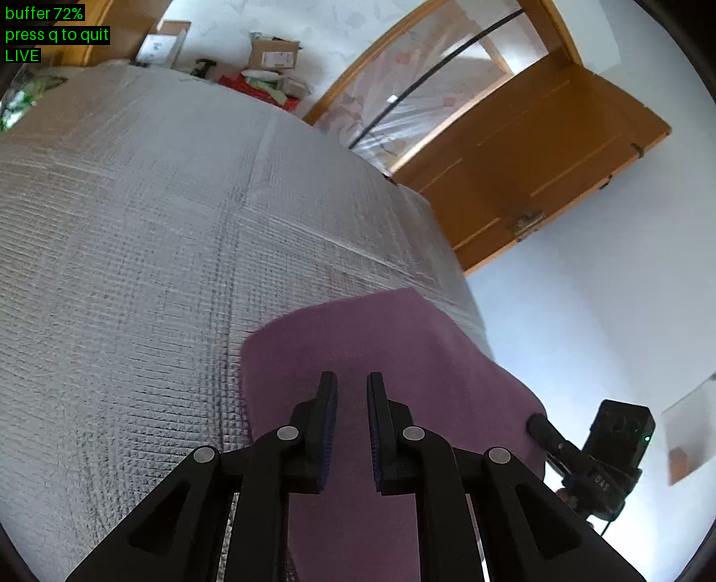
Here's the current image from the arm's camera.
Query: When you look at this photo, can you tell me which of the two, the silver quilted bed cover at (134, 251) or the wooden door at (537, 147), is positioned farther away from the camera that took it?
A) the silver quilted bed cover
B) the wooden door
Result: B)
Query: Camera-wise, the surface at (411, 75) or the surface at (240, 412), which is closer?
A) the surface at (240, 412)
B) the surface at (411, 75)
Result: A)
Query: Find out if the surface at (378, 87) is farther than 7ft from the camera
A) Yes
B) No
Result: B)
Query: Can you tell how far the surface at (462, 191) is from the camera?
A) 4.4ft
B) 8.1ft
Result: A)
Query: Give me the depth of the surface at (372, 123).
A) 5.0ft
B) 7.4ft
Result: A)
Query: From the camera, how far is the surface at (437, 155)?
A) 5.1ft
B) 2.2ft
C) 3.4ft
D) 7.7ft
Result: A)
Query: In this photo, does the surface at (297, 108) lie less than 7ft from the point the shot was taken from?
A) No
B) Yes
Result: B)
